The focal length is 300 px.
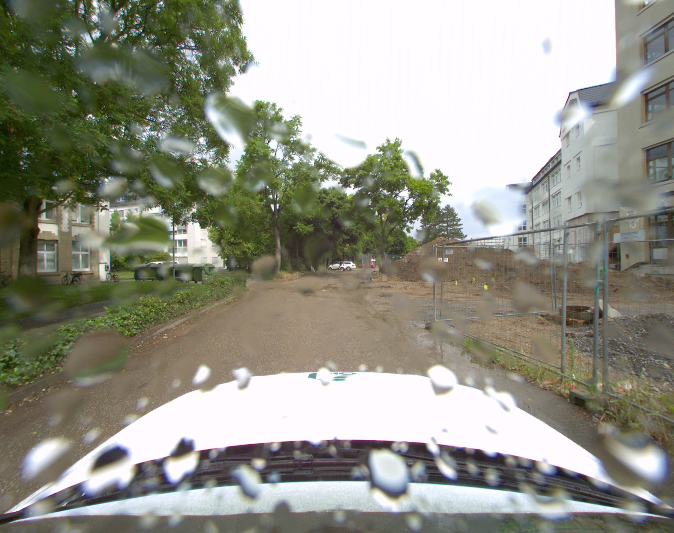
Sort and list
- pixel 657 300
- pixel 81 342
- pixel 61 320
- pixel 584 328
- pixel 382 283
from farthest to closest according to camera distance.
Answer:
1. pixel 382 283
2. pixel 657 300
3. pixel 61 320
4. pixel 584 328
5. pixel 81 342

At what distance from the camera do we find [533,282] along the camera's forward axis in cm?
1603

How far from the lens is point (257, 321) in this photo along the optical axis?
26.5ft

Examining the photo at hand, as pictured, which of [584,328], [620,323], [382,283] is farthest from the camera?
[382,283]

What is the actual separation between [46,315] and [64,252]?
1769 centimetres

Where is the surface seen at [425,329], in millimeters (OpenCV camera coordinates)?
(2072, 1459, 7042)

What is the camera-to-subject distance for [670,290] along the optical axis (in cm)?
1319

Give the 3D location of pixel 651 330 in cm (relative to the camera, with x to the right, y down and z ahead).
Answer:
(546, 110, 536)

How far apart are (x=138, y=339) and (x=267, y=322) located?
10.2 ft

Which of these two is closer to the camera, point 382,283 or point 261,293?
point 261,293

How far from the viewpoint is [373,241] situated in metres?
72.2

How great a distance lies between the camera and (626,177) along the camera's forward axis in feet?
71.1

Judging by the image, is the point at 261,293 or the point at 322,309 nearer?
the point at 322,309

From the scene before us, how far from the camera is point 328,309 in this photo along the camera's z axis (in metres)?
10.4

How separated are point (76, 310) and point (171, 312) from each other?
4459 millimetres

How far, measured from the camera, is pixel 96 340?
4.62m

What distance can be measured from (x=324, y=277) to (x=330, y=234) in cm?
702

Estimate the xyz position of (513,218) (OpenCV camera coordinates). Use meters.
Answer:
(42.87, -11.49, 73.46)

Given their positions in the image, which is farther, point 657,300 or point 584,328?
point 657,300

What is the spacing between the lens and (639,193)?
21.0 meters

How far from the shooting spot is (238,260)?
37.9 m

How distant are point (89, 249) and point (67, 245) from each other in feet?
5.19

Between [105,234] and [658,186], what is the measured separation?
4010cm
